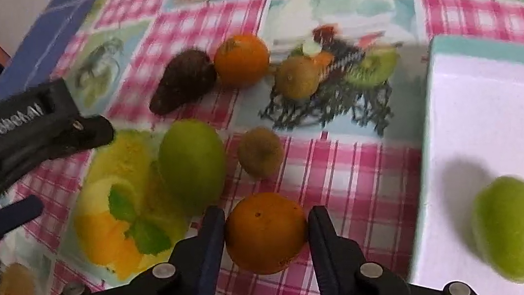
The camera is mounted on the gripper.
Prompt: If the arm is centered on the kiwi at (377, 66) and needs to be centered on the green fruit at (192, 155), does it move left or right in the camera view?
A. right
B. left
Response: B

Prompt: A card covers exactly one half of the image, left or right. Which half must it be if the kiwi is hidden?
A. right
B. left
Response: A

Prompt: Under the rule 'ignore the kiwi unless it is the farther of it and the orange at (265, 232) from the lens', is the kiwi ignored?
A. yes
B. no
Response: B

